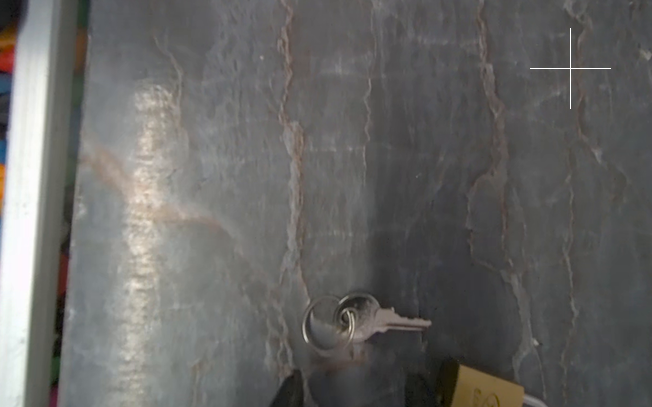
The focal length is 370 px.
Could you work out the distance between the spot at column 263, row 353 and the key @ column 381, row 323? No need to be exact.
4 cm
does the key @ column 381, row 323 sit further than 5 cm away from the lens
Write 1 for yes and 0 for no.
1
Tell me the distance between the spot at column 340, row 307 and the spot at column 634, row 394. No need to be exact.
12 cm
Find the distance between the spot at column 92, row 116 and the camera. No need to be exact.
11 cm
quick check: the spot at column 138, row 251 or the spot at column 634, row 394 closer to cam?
the spot at column 138, row 251
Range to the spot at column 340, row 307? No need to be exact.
12 cm
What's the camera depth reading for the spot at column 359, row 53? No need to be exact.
12 cm
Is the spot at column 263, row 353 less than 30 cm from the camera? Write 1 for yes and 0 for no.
1
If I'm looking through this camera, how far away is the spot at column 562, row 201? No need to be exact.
13 cm
